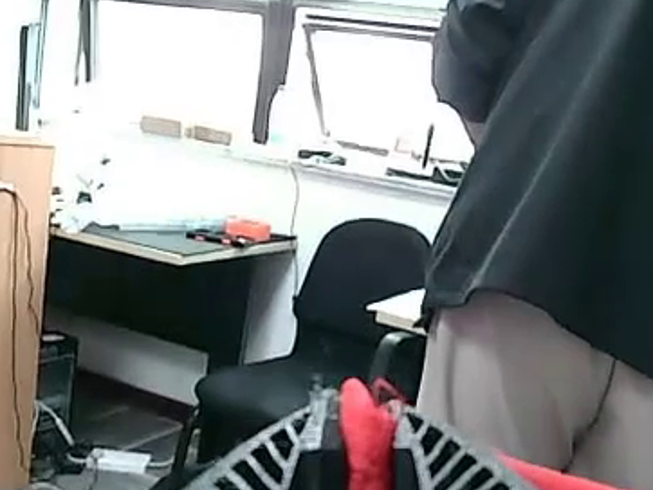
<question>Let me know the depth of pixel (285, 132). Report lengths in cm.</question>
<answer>233.6 cm</answer>
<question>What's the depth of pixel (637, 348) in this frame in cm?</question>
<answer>65.5 cm</answer>
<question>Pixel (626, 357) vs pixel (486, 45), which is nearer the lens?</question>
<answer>pixel (626, 357)</answer>
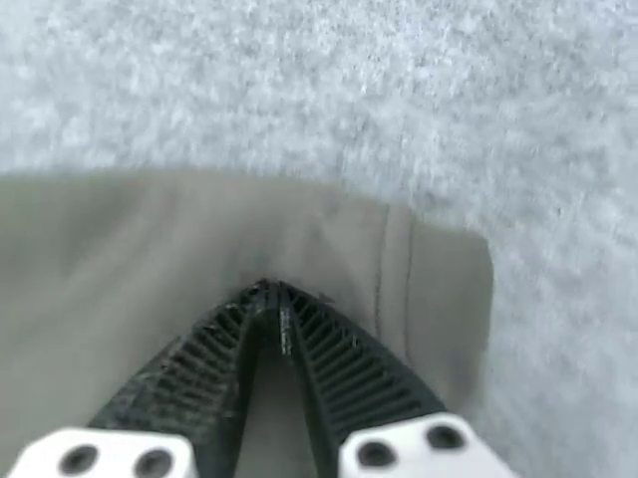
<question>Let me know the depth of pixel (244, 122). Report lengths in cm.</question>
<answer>13.3 cm</answer>
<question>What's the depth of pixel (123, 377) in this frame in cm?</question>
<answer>12.7 cm</answer>
